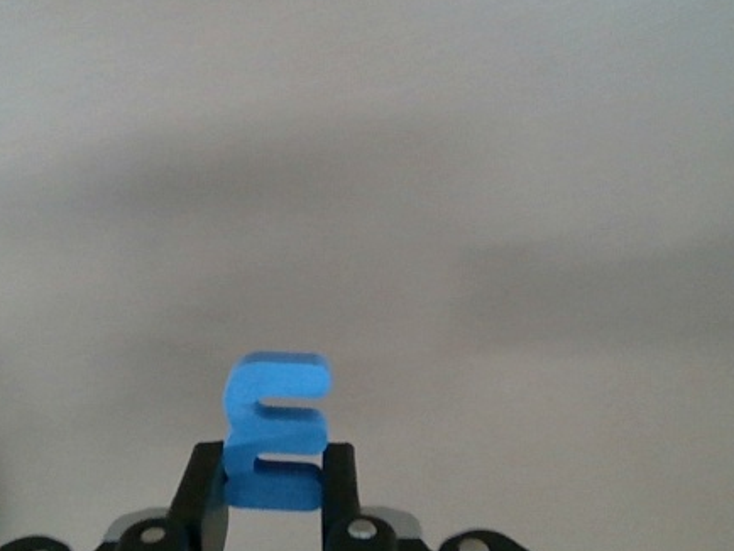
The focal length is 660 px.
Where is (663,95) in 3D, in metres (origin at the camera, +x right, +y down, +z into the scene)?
(0.099, -0.060, 0.222)

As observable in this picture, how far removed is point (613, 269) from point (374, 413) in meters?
0.106

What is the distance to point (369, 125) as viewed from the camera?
230 mm

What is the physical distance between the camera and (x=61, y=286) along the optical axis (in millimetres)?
256

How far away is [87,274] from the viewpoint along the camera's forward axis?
0.253 m

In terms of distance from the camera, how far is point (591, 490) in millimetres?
273

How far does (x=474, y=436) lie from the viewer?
0.267m

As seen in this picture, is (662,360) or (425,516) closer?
(662,360)

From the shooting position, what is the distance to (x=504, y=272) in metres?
0.245

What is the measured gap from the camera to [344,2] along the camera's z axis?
21.6cm

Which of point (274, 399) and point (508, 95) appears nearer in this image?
point (508, 95)

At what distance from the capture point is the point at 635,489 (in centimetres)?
27.1

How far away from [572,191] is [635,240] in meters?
0.029

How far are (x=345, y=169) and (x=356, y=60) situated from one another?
0.039 m

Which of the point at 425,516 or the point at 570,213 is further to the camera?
the point at 425,516

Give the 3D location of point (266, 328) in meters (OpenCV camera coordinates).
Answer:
(-0.040, 0.021, 0.257)

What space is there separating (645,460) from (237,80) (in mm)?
212

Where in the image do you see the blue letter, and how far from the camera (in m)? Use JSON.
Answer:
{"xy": [274, 435], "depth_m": 0.149}
